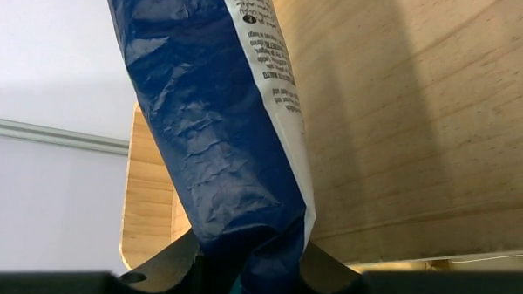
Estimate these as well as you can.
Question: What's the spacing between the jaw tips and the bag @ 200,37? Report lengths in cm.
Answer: 8.4 cm.

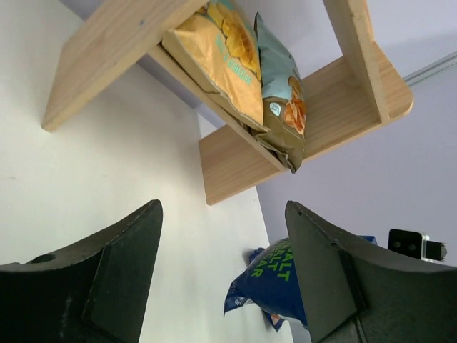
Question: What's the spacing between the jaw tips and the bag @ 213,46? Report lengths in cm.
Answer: 25.3 cm.

